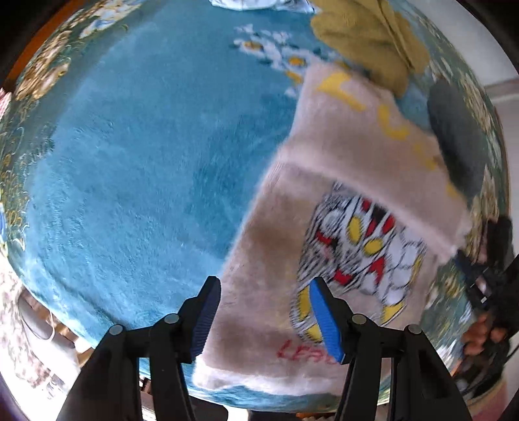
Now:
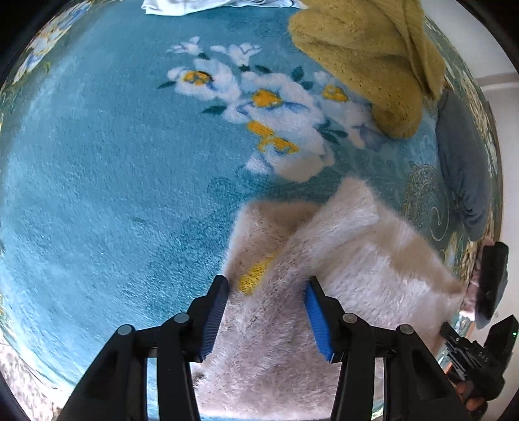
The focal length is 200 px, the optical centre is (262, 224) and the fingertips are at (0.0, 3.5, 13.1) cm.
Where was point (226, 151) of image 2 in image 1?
[272, 83]
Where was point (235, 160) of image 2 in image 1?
[278, 88]
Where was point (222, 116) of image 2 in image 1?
[269, 66]
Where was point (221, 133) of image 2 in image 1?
[269, 74]
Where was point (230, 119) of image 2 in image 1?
[274, 68]
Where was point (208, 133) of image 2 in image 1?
[261, 73]
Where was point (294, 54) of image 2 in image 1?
[314, 41]
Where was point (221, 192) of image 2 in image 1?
[268, 103]
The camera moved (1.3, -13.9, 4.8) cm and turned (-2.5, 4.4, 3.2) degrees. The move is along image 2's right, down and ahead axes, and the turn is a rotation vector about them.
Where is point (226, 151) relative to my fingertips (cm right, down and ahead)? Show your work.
In image 1: (272, 83)
Lens distortion: too large to triangulate
Depth by eye ≈ 14.1 cm
Right of the camera ≈ -2.7 cm
Down from the camera ≈ -5.6 cm
Offset = (right, down, depth) − fingertips = (-2.7, -5.6, 14.1) − (0.0, 3.5, 13.1) = (-2.7, -9.1, 1.0) cm
Between the fingers? no
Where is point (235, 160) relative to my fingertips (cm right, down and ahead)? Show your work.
In image 1: (278, 88)
Lens distortion: too large to triangulate
Depth by eye ≈ 14.3 cm
Right of the camera ≈ -2.1 cm
Down from the camera ≈ -4.9 cm
Offset = (right, down, depth) − fingertips = (-2.1, -4.9, 14.3) − (0.0, 3.5, 13.1) = (-2.1, -8.4, 1.2) cm
Between the fingers? no
